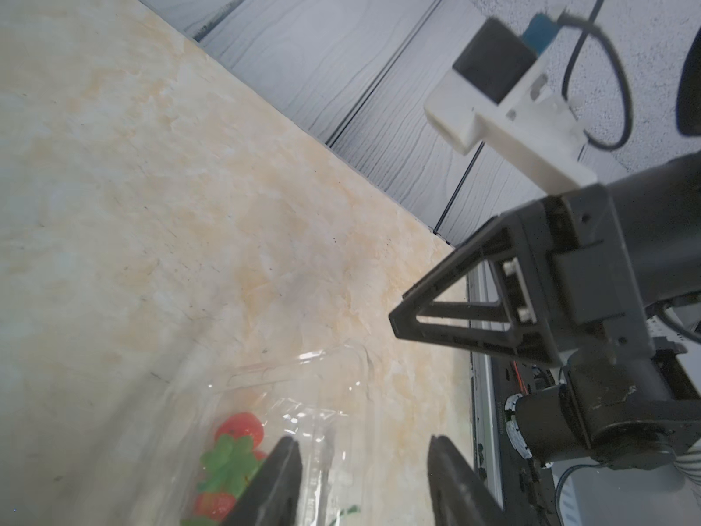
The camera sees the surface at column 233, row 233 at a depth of 24.9 cm.
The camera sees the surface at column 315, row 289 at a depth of 26.7 cm.
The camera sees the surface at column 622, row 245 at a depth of 10.0 cm.
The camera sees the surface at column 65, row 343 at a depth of 15.4 cm.
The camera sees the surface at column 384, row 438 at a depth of 22.7 cm.
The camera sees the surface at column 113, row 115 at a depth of 24.7 cm.
